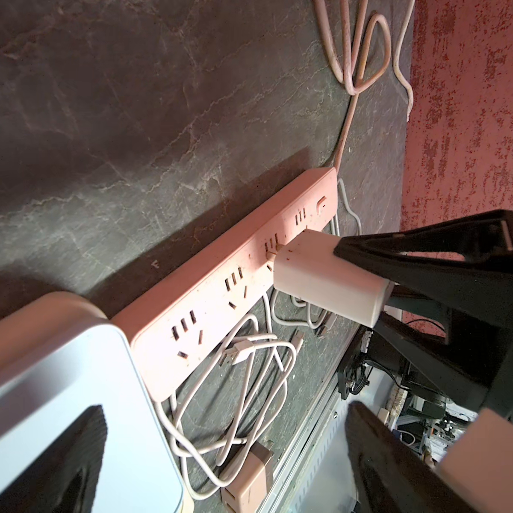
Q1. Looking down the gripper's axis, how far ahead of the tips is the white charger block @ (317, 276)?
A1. around 2.9 inches

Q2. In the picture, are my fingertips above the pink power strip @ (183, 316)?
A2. no

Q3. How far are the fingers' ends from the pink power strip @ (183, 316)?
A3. around 2.5 inches

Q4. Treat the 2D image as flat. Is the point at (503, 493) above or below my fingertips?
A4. below

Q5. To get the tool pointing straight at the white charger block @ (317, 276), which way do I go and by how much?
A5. right: 2.0 inches / up: 0.3 inches

